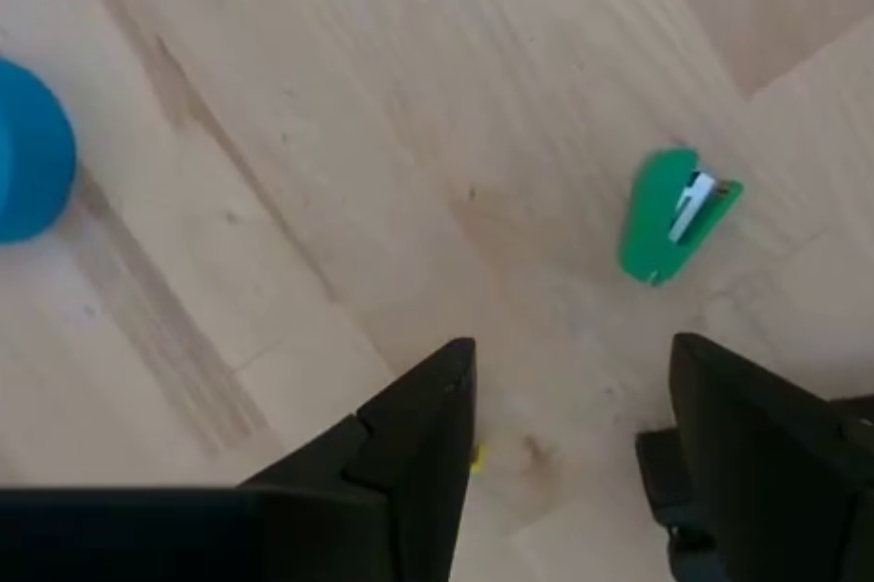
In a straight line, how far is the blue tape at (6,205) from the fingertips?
0.182 m.
